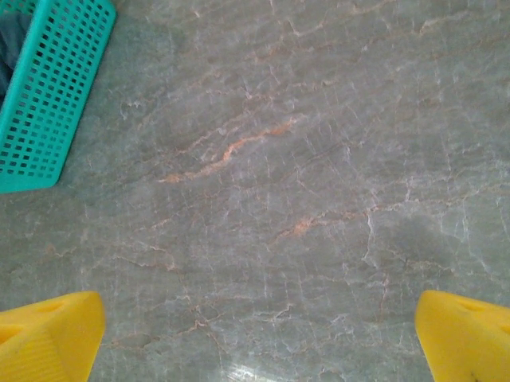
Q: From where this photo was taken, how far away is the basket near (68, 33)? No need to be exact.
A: 39 centimetres.
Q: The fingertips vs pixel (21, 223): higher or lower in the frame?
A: Lower.
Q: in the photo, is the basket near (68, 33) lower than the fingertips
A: No.
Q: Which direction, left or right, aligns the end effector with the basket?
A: Left.
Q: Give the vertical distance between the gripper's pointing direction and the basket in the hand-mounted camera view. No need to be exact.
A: Up by 8 centimetres.
